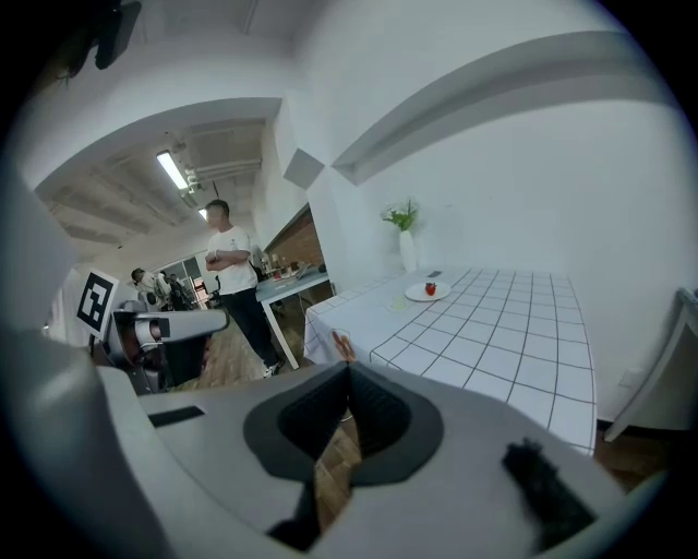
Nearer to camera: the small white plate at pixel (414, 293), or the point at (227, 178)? the small white plate at pixel (414, 293)
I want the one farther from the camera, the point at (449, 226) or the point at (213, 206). the point at (213, 206)
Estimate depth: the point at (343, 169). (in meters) 0.975 m
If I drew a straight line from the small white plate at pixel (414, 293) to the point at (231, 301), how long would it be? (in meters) 1.497 m
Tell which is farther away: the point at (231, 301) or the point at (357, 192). the point at (231, 301)
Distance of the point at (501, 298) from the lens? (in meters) 0.364 m
